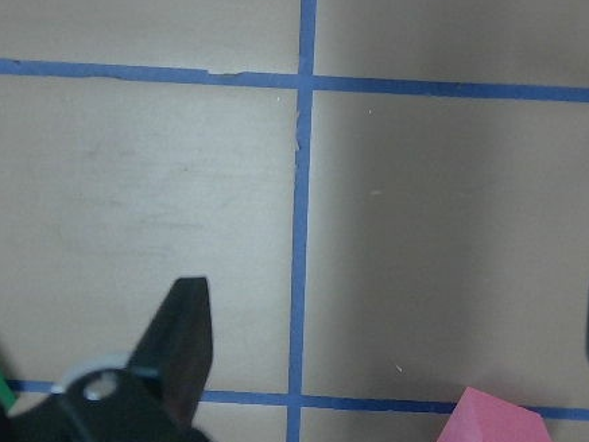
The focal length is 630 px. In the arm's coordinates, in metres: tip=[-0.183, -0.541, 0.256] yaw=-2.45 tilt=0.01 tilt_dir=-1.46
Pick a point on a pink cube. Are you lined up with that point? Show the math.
Pink cube: pixel (491, 429)
Spot straight below the gripper: (377, 117)
Gap right in the picture ≈ 0.073 m
Gap up in the picture ≈ -0.206 m
Picture right, in the arm's axes = (cos(yaw), sin(yaw)) = (cos(-2.45), sin(-2.45)) = (-0.770, -0.638)
Picture up, in the arm's axes = (-sin(yaw), cos(yaw)) = (0.638, -0.770)
Move = gap right * picture right + gap up * picture up = 0.073 * (-0.770, -0.638) + (-0.206) * (0.638, -0.770) = (-0.188, 0.112) m
Target = tip + move = (-0.183, -0.541) + (-0.188, 0.112) = (-0.371, -0.429) m
Distance to move = sqrt((-0.188)^2 + 0.112^2) = 0.219 m
Lined up (within 0.02 m)? 0.219 >= 0.02, so no
